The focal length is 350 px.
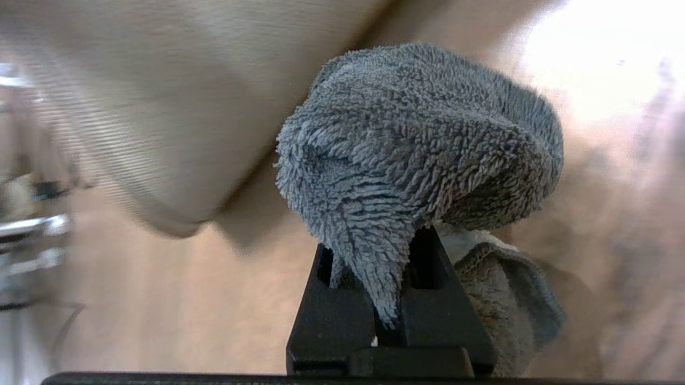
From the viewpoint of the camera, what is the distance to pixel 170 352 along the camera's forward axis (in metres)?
0.595

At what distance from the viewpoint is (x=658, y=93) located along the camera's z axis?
0.558 feet

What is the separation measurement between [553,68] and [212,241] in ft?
1.395

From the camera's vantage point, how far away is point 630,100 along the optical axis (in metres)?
0.177

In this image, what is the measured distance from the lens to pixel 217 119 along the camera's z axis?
0.268 metres

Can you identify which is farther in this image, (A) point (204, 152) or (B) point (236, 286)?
(B) point (236, 286)

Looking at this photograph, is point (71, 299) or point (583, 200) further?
point (71, 299)

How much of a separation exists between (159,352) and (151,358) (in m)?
0.045

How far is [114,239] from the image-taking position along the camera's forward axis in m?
0.717

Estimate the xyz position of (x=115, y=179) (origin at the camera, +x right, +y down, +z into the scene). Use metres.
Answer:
(-0.186, -0.014, 0.279)

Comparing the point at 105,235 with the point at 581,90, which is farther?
the point at 105,235

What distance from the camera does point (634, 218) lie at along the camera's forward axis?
18.2cm

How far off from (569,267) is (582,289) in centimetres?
1.4

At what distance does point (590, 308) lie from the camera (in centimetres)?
20.1

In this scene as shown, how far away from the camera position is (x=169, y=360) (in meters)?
0.601

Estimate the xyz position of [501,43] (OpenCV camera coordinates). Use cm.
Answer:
(9.8, -9.6, 21.3)

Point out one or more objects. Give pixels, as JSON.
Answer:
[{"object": "cloth", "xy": [418, 144]}]

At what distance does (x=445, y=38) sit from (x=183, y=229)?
0.291 meters
